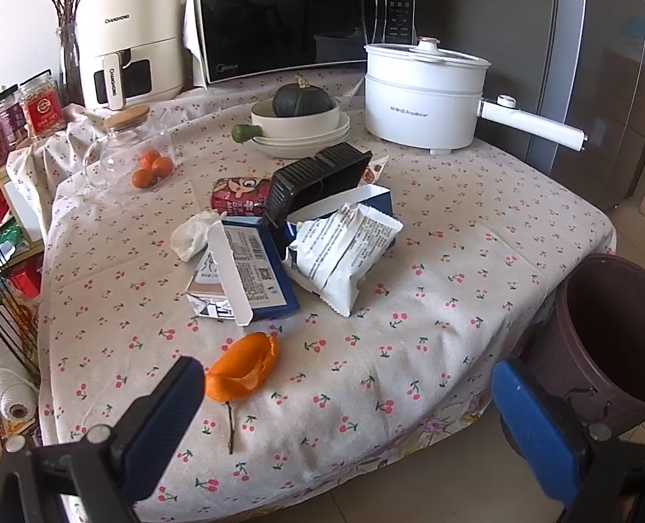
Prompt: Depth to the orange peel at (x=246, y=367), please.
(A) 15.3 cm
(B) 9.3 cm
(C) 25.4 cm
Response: C

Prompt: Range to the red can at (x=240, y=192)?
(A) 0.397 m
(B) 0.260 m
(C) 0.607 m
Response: A

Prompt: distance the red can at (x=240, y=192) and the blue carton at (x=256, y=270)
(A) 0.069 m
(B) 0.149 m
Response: B

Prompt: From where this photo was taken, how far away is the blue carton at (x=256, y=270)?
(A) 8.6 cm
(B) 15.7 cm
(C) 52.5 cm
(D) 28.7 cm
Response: D

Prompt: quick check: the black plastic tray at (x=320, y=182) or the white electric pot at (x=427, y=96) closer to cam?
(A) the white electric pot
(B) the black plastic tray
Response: B

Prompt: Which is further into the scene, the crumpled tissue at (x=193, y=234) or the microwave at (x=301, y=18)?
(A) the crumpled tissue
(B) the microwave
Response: B

